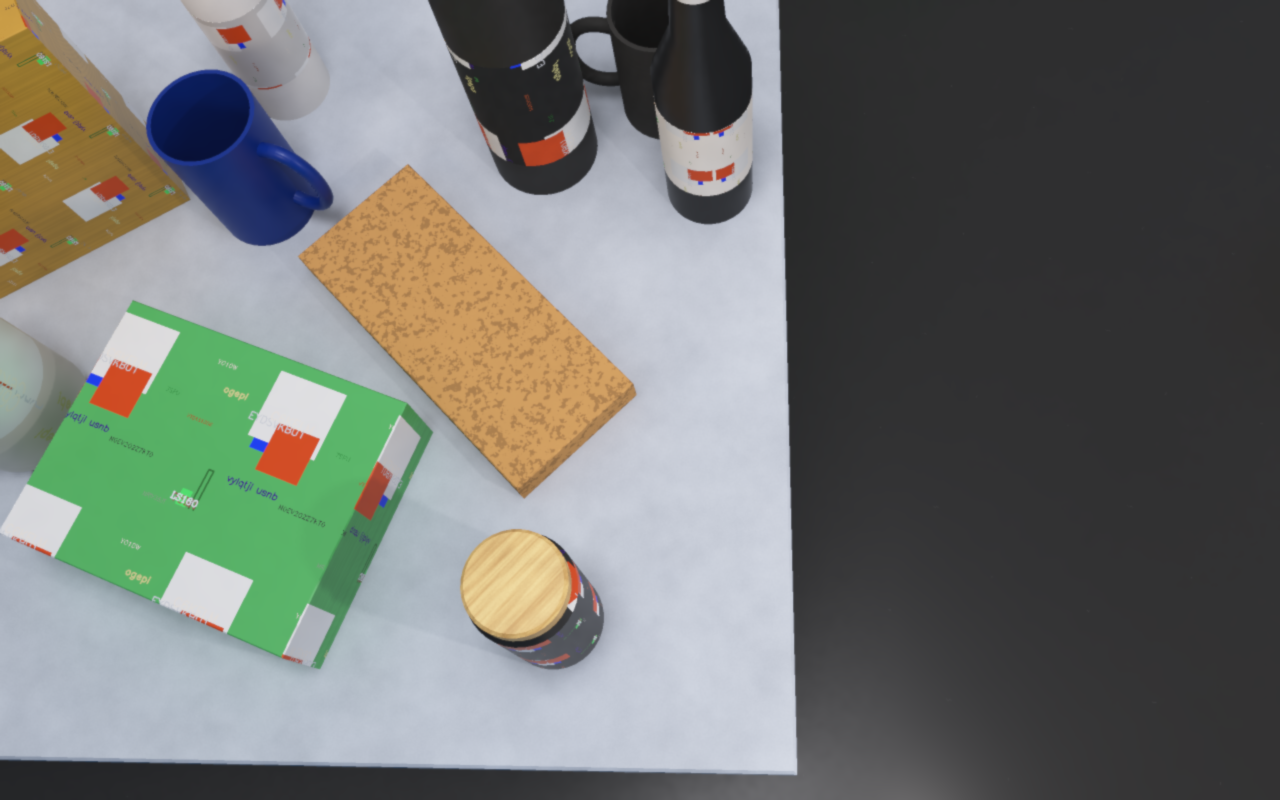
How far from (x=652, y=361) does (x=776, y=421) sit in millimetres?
92

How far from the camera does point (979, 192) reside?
1.50 metres

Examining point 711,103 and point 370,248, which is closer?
point 711,103

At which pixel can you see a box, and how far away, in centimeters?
[469, 329], 75.3 centimeters

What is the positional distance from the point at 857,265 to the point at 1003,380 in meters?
0.24

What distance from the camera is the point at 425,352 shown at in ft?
2.46

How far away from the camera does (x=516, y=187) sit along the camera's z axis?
0.81 metres

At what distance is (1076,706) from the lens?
1.28 metres

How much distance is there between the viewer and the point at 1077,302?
1436 mm

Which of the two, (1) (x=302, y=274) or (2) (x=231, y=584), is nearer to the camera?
(2) (x=231, y=584)

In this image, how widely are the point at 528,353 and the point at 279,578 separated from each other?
0.683 ft

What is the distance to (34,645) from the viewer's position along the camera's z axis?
0.73 meters

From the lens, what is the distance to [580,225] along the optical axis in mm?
798

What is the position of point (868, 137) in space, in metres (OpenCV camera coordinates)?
(0.311, -0.357, 1.542)

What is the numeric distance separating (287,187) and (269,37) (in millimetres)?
101

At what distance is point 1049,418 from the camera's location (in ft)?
4.56

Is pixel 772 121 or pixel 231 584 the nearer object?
pixel 231 584

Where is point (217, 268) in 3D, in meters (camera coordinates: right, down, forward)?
(-0.303, -0.094, 0.815)
